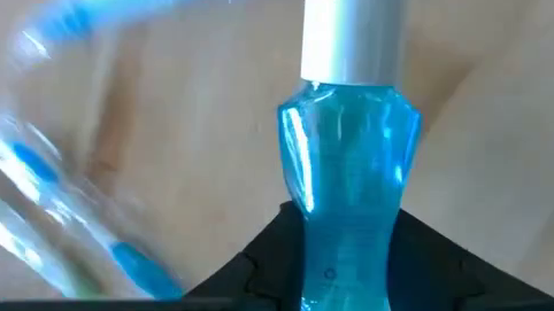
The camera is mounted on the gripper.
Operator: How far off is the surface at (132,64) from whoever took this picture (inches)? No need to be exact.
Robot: 6 inches.
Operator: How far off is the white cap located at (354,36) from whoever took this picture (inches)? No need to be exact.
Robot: 3 inches.
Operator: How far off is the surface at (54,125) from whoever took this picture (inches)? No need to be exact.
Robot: 7 inches.
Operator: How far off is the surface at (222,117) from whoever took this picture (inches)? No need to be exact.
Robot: 6 inches.
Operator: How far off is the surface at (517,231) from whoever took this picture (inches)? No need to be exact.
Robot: 5 inches.
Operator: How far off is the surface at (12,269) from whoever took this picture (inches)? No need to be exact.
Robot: 8 inches.
